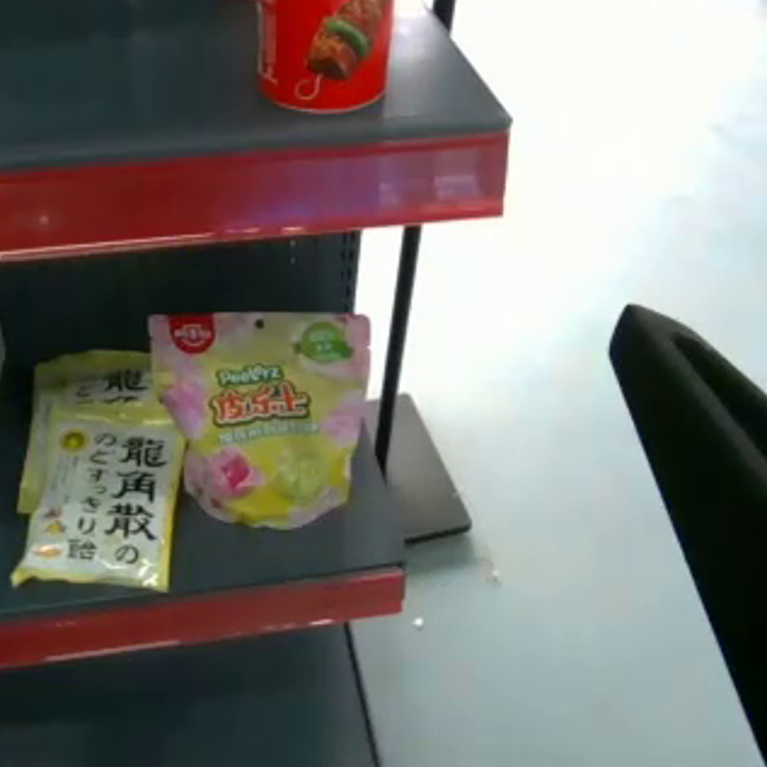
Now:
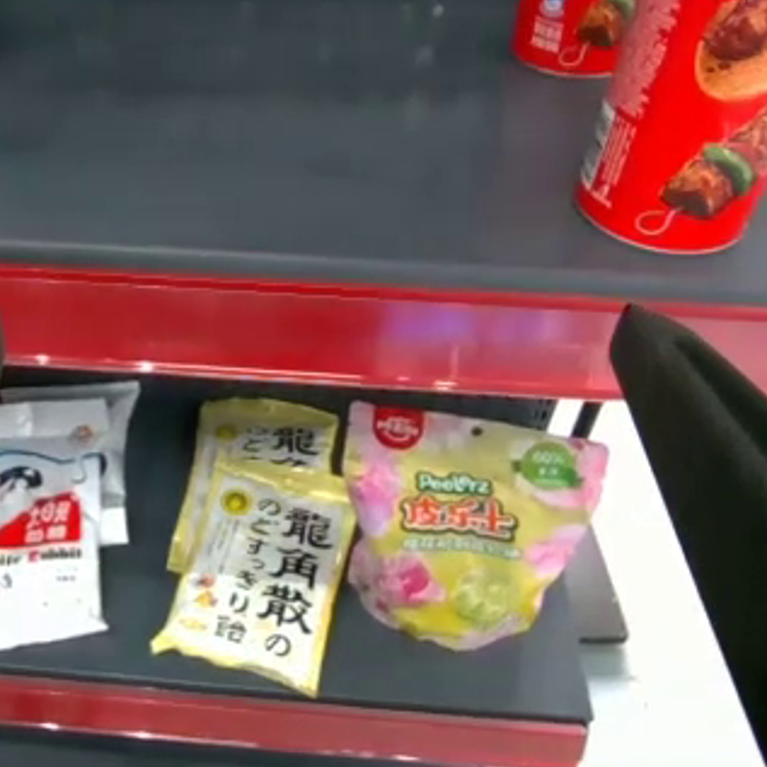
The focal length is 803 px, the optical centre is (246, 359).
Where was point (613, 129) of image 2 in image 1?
[264, 20]
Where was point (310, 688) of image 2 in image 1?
[162, 585]
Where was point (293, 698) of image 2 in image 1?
[148, 598]
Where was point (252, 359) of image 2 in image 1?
[6, 243]
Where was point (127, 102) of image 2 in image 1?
out of view
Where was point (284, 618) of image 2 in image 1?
[130, 530]
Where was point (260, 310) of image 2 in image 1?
[3, 199]
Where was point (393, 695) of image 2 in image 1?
[236, 577]
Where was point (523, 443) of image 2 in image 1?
[299, 327]
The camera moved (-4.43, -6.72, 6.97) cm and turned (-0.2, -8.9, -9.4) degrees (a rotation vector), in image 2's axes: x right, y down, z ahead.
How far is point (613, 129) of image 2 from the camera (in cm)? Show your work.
Same point in image 1: (264, 20)
Lens distortion: small
With the camera's turn undone = (264, 20) rotated by (0.2, 8.9, 9.4) degrees = (447, 28)
Disparity in x = 447 - 613 = -166 px
Pixels from centre = 447 - 246 = 201 px
Depth = (focal length · move right - pixels from centre · move ahead) / disparity = (803 · (-4.43) - 201 · 6.97) / (-166) = (-3557.29 - 1400.97) / (-166) = -4958.26 / (-166) = 29.9 cm
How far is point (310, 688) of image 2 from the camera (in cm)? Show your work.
Same point in image 1: (162, 585)
Lens distortion: small
With the camera's turn undone = (162, 585) rotated by (0.2, 8.9, 9.4) degrees = (251, 574)
Disparity in y = 574 - 688 = -114 px
Pixels from centre = 574 - 359 = 215 px
Depth = (focal length · move down - pixels from centre · move ahead) / disparity = (803 · (-6.72) - 215 · 6.97) / (-114) = (-5396.16 - 1498.55) / (-114) = -6894.71 / (-114) = 60.5 cm
